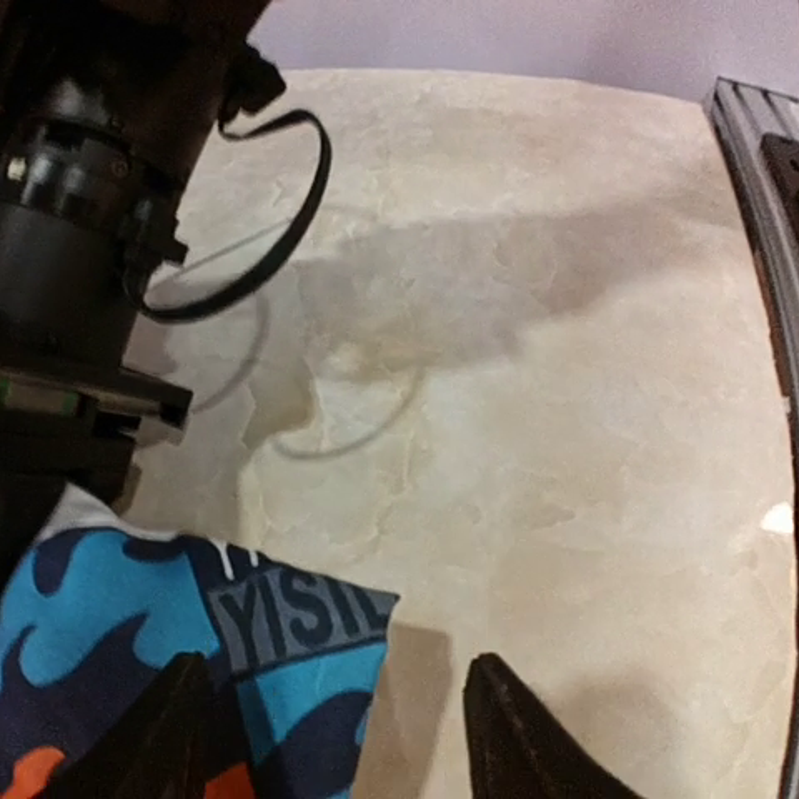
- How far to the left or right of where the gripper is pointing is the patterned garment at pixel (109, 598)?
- Left: 4.7 cm.
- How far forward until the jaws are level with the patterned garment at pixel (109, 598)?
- About 1.6 cm.
